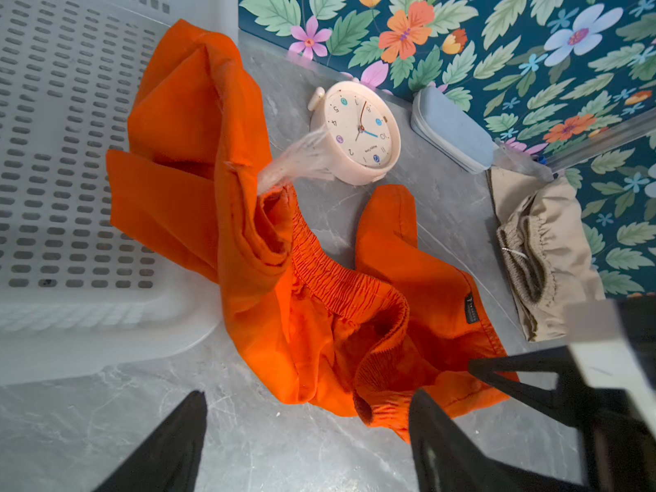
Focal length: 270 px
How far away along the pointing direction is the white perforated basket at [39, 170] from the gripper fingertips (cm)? 16.3
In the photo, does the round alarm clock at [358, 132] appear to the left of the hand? No.
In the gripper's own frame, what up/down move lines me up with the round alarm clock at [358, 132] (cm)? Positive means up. 5.4
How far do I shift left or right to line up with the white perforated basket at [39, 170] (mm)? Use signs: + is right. -213
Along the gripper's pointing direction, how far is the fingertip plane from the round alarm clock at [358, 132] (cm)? 32.7
